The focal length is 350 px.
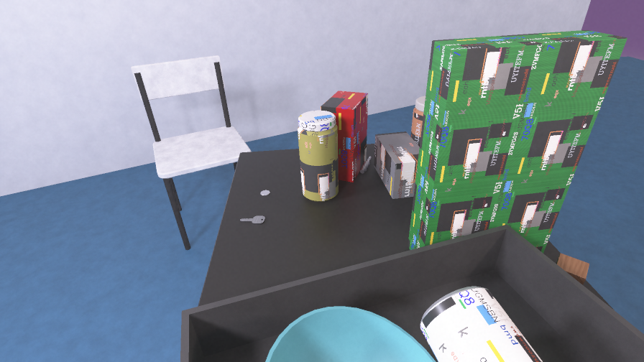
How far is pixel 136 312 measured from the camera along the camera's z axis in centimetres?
149.4

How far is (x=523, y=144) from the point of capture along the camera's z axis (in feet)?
1.323

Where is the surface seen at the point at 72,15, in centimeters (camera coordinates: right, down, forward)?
(-146.8, -97.7, 207.4)

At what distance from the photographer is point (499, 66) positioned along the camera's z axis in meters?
0.350

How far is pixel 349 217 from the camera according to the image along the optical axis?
60.1cm

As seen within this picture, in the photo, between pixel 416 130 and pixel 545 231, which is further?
pixel 416 130

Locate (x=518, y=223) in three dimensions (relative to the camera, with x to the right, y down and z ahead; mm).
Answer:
(262, 57, 468)

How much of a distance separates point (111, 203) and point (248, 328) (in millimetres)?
2206

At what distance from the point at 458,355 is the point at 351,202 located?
0.373 metres

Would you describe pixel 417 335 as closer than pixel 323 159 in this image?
Yes

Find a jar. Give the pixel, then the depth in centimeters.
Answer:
[318, 155], 58.6 centimeters

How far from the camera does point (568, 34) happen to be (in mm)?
381

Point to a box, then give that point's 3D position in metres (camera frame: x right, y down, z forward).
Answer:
(506, 131), at (0.205, -0.055, 0.391)

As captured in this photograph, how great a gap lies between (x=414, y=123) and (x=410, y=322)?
38.2 cm

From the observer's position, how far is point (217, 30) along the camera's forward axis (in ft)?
8.020

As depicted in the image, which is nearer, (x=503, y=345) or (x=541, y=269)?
(x=503, y=345)

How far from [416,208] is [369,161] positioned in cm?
28.3

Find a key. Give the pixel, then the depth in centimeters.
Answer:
(254,220), 59.8 centimeters

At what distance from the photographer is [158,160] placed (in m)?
1.687

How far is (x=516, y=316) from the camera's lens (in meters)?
0.419
